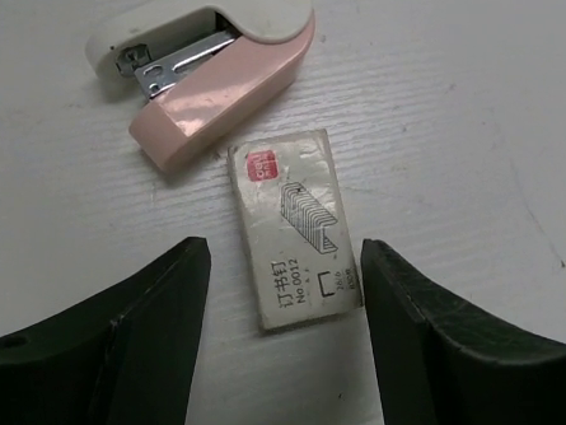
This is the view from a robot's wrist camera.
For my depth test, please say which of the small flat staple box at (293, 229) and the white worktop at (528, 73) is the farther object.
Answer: the white worktop
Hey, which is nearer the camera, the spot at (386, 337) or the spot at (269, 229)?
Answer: the spot at (386, 337)
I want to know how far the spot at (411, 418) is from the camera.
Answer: 7.8 centimetres
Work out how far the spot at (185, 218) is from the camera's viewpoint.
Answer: 15.5 centimetres
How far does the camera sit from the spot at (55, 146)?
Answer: 15.4 centimetres
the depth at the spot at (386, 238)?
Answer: 16.2 centimetres
